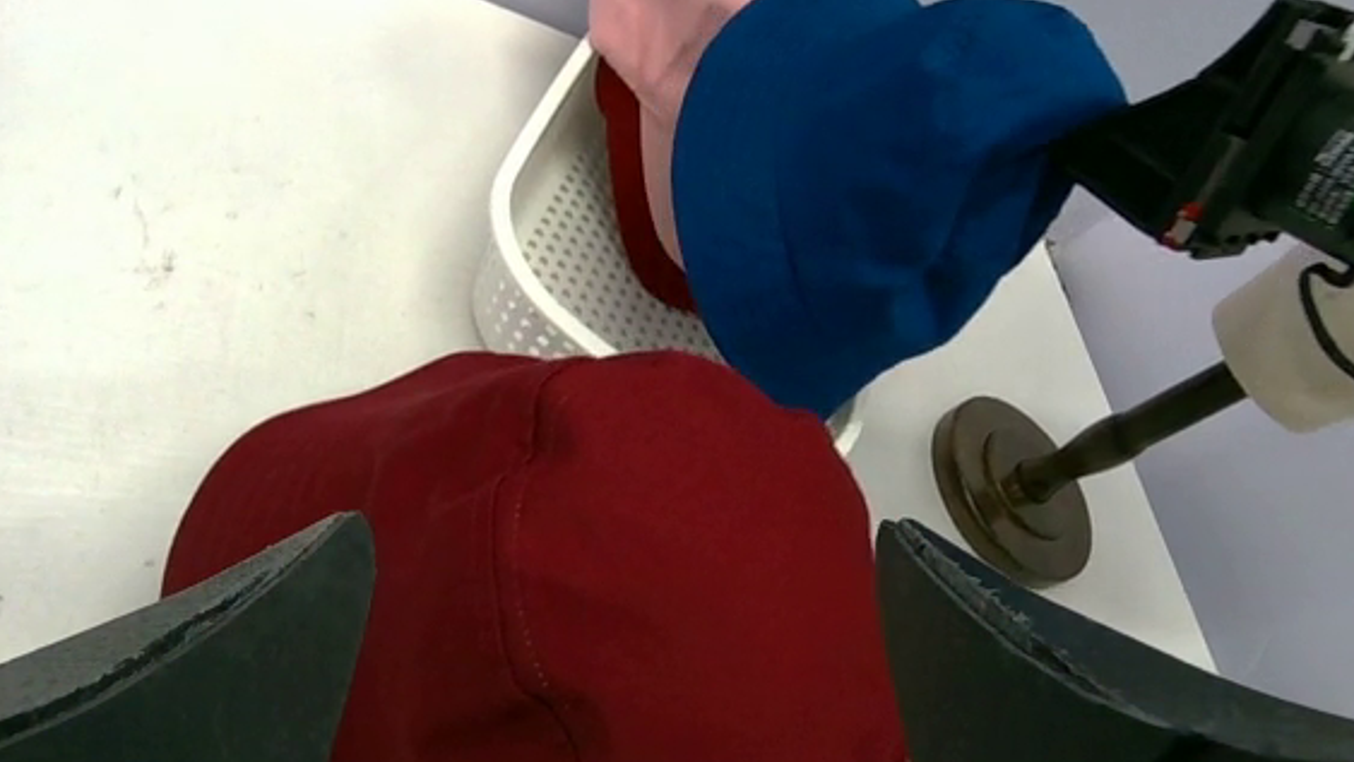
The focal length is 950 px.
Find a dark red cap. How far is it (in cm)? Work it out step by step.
Location: (650, 263)
Edge pixels: (599, 60), (666, 304)
Span in the image = √((666 - 599)² + (304 - 60)²) = 253 px
Actual span ≈ 15.2 cm
Depth = focal length × actual span / span in the image = 950 × 15.2 / 253 = 57.1 cm
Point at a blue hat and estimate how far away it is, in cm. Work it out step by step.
Location: (864, 179)
Edge pixels: (719, 32), (1001, 275)
Span in the image = √((1001 - 719)² + (275 - 32)²) = 372 px
Actual span ≈ 17.7 cm
Depth = focal length × actual span / span in the image = 950 × 17.7 / 372 = 45.2 cm
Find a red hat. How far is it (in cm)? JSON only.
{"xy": [624, 715], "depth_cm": 21.5}
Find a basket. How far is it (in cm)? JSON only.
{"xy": [544, 191], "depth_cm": 59.6}
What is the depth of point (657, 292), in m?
0.604
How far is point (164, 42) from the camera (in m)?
0.494
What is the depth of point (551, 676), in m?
0.214
